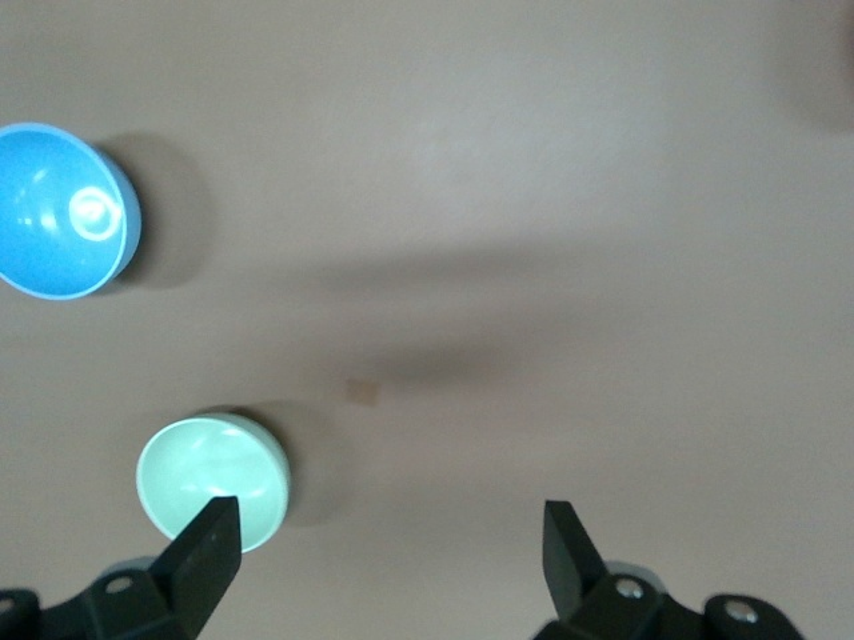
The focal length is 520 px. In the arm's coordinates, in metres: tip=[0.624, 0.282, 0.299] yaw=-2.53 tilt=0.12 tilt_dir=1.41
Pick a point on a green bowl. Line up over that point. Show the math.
Green bowl: at (214, 480)
Spot straight below the gripper: (443, 320)
Gap right in the image: about -0.221 m
Gap up in the image: about -0.157 m
Image right, in the arm's axes = (cos(yaw), sin(yaw)) = (cos(-2.53), sin(-2.53)) = (-0.819, -0.574)
Image up, in the arm's axes = (-sin(yaw), cos(yaw)) = (0.574, -0.819)
Move = gap right * image right + gap up * image up = -0.221 * (-0.819, -0.574) + (-0.157) * (0.574, -0.819) = (0.091, 0.255) m
Target = tip + move = (0.624, 0.282) + (0.091, 0.255) = (0.715, 0.537) m
Distance to move = sqrt(0.091^2 + 0.255^2) = 0.271 m
Lined up to begin with (within 0.02 m)? 0.271 >= 0.02, so no
